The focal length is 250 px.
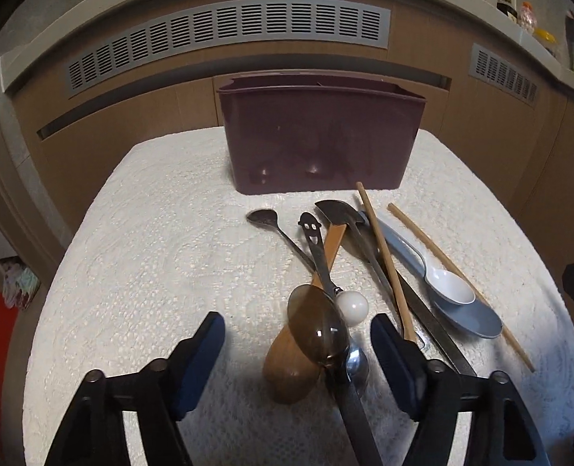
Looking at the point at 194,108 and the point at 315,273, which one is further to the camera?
the point at 194,108

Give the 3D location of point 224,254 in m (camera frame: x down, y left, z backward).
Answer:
(0.016, 0.048, -0.184)

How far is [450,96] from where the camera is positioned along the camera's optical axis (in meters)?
0.353

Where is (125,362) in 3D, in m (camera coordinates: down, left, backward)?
(0.083, 0.109, -0.120)

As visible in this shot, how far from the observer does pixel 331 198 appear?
232 millimetres

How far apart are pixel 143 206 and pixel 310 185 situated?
0.584 feet

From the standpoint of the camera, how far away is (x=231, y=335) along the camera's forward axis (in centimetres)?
13.8

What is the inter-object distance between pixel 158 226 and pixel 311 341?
17.5 centimetres

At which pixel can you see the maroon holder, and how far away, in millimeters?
(319, 135), 196 millimeters

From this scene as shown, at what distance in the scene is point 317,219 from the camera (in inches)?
8.26

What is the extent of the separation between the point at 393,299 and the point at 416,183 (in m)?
0.165

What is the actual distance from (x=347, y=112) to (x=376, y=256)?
0.118 m

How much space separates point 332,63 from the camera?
0.334 metres

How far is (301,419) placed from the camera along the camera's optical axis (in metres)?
0.102

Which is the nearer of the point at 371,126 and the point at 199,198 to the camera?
the point at 371,126

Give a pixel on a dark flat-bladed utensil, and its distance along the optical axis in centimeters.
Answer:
(359, 426), 8.8 centimeters

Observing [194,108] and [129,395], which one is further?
[194,108]

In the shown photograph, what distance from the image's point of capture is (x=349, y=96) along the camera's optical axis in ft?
0.562

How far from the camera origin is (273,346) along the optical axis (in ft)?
0.394
